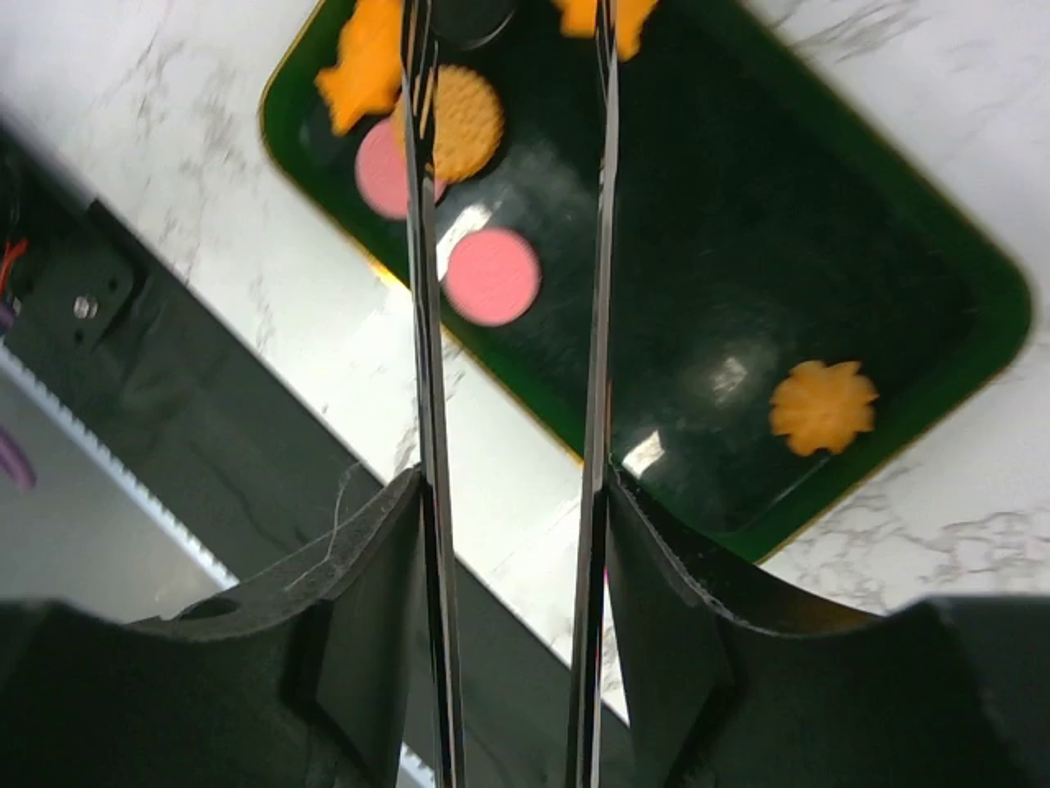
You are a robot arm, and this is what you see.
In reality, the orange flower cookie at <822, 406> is 4.0 cm wide.
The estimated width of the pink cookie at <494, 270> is 4.4 cm.
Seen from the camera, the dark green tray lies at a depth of 27.6 cm.
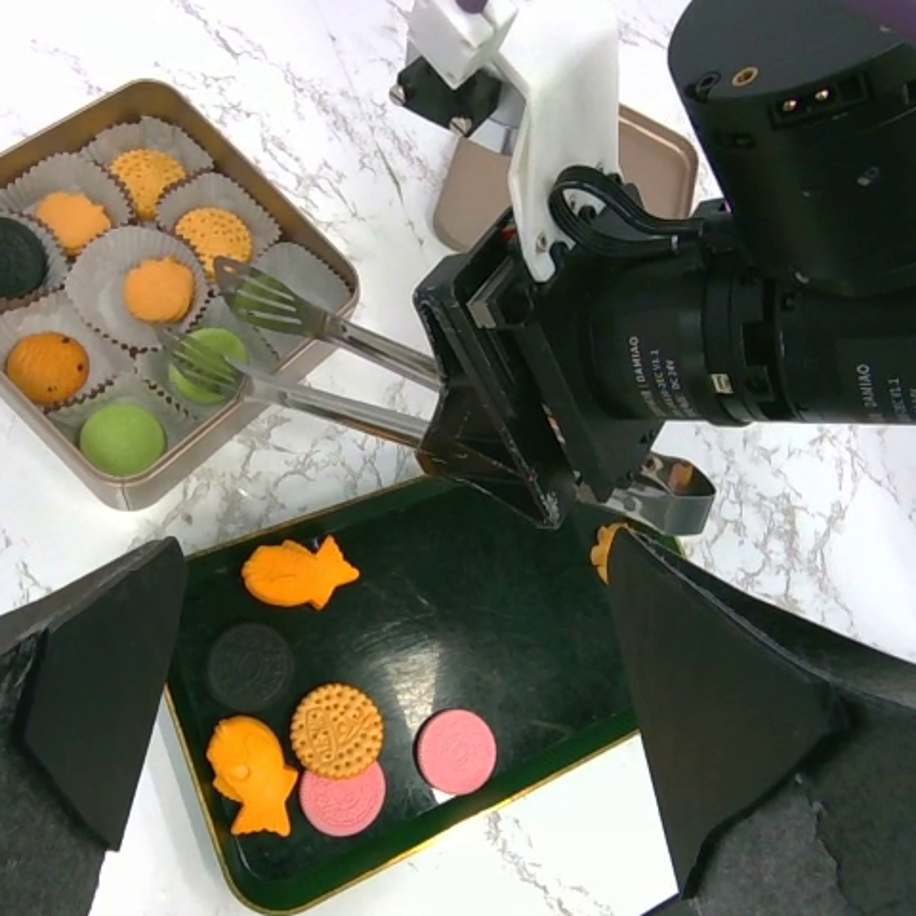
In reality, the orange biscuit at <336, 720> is 4.7 cm wide.
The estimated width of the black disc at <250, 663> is 4.5 cm.
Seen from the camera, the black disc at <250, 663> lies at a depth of 38.9 cm.
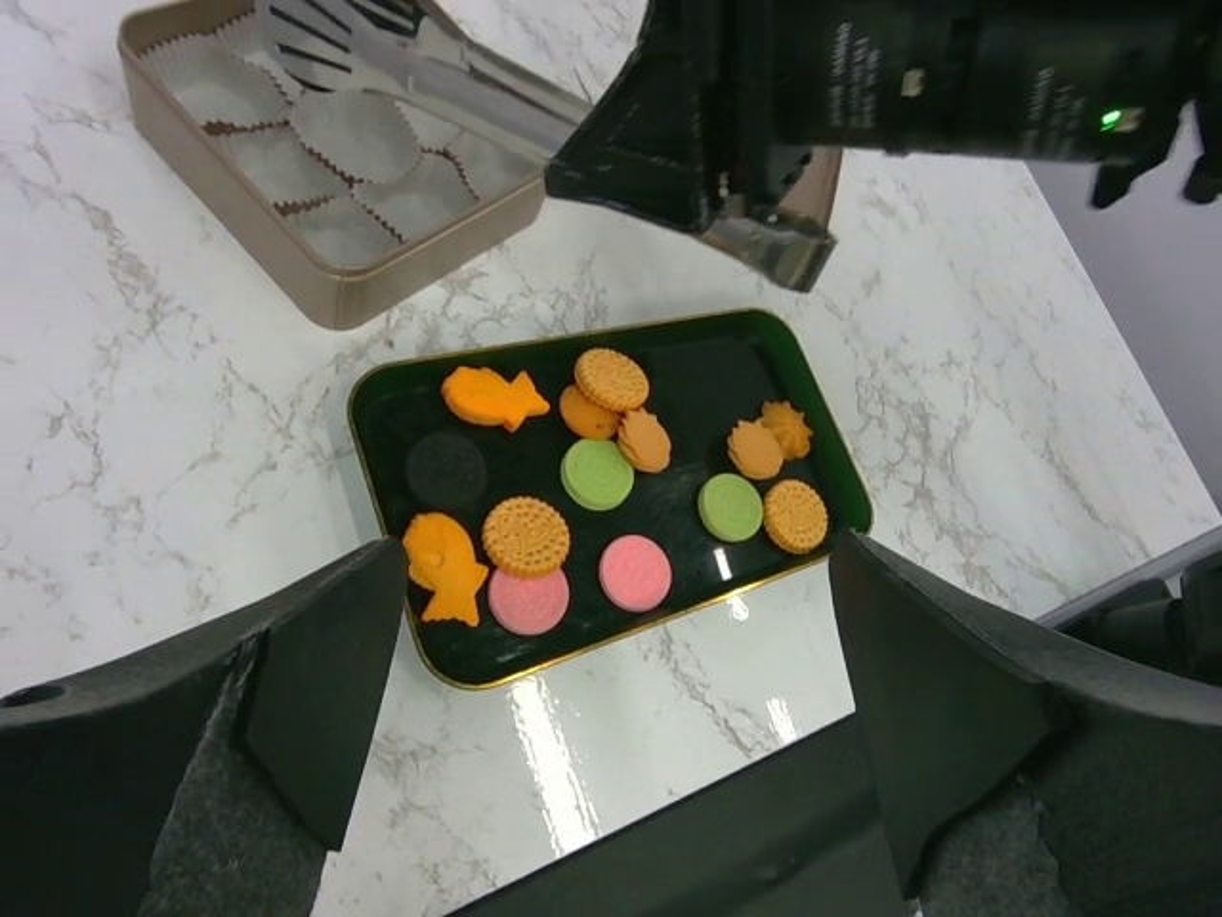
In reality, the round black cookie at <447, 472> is 4.2 cm wide.
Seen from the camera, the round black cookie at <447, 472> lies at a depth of 40.8 cm.
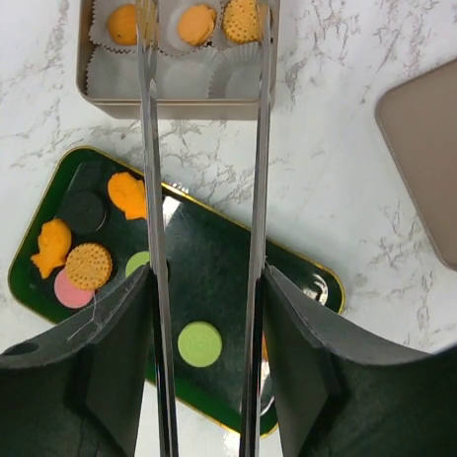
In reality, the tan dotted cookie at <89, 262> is 4.8 cm wide.
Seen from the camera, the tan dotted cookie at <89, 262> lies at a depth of 39.6 cm.
